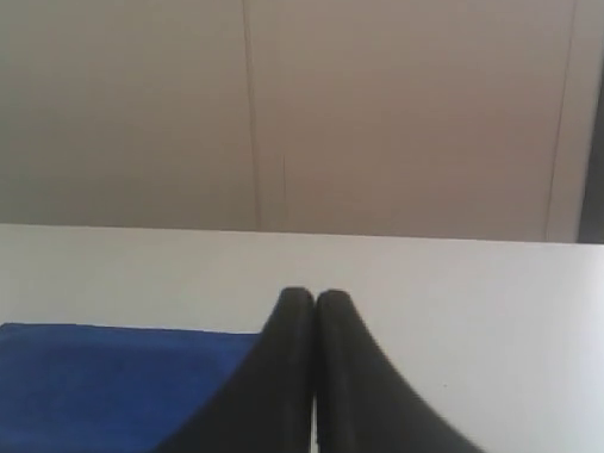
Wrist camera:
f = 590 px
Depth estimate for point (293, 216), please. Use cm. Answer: 98
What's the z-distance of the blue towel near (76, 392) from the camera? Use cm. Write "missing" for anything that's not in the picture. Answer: 54
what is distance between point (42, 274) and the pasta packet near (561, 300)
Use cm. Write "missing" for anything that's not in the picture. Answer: missing
